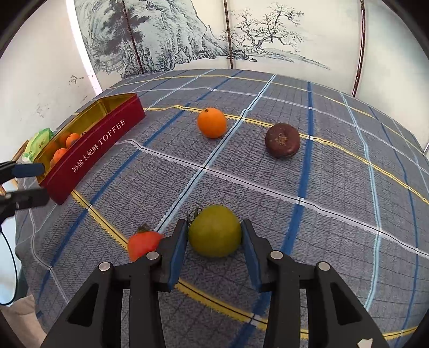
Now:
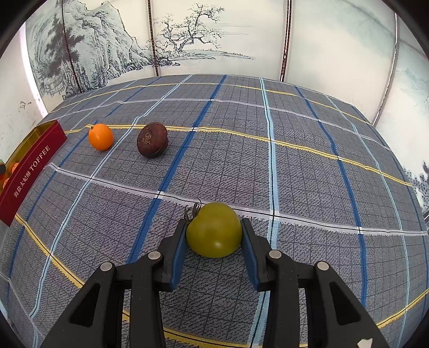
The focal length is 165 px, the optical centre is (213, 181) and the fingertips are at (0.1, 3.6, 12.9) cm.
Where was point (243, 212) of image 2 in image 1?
[363, 226]
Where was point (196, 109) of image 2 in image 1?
[302, 116]
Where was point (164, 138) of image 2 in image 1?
[298, 143]
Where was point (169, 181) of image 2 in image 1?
[305, 188]
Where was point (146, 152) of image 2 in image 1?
[279, 153]
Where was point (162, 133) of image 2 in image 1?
[297, 138]
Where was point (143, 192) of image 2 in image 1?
[283, 196]
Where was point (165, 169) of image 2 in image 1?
[297, 175]
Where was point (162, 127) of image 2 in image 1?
[296, 131]
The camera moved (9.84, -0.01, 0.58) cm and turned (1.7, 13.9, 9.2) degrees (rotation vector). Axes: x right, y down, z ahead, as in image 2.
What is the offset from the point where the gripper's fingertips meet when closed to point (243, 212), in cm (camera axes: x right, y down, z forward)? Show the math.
Match in image 1: (363, 226)
Lens distortion: too large to triangulate
Depth ≈ 13.6 cm
Right of the camera = (x − centre x) × depth / focal length = (243 − 213) × 13.6 / 165 = 2.5 cm
Down from the camera = (y − centre y) × depth / focal length = (212 − 181) × 13.6 / 165 = 2.6 cm
From the fingertips = (right, down, depth) − fingertips = (2.5, 2.6, 13.6) − (0.1, 3.6, 12.9) = (2.4, -1.0, 0.7) cm
If I closed now, would that point be between the fingertips? maybe
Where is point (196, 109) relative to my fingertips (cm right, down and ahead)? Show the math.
Match in image 1: (302, 116)
Lens distortion: too large to triangulate
Depth ≈ 25.5 cm
Right of the camera ≈ -2.9 cm
Down from the camera ≈ -12.0 cm
From the fingertips = (right, down, depth) − fingertips = (-2.9, -12.0, 25.5) − (0.1, 3.6, 12.9) = (-3.0, -15.6, 12.6) cm
If I closed now, would that point be between the fingertips? no
